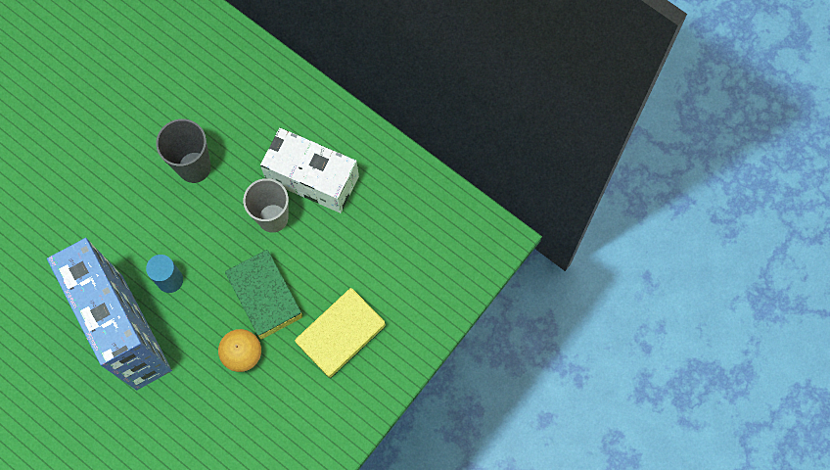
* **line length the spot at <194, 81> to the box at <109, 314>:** 0.48 m
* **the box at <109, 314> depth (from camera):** 1.62 m
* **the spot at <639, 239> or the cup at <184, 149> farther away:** the spot at <639, 239>
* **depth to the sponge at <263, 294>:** 1.81 m
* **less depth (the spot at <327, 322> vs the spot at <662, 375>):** the spot at <327, 322>
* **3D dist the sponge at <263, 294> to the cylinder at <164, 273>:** 0.15 m
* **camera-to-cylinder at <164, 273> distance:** 1.78 m
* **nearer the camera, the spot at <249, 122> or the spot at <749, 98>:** the spot at <249, 122>
